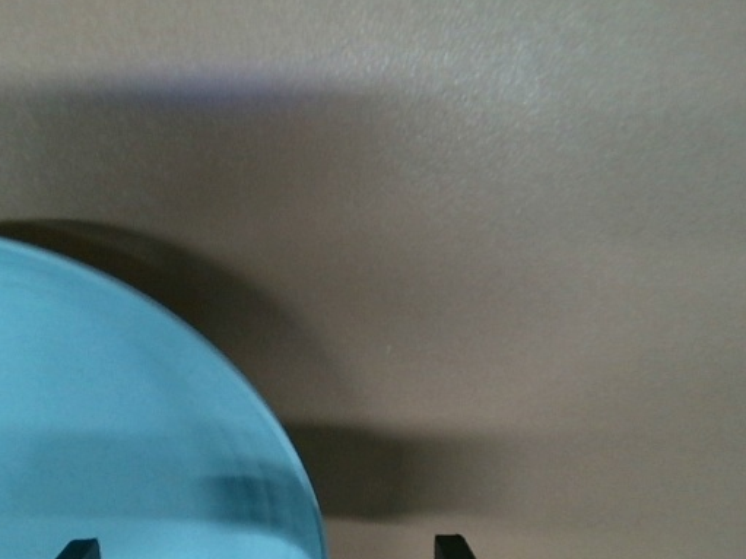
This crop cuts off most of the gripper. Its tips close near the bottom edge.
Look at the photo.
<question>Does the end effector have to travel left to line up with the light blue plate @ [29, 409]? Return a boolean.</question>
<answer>True</answer>
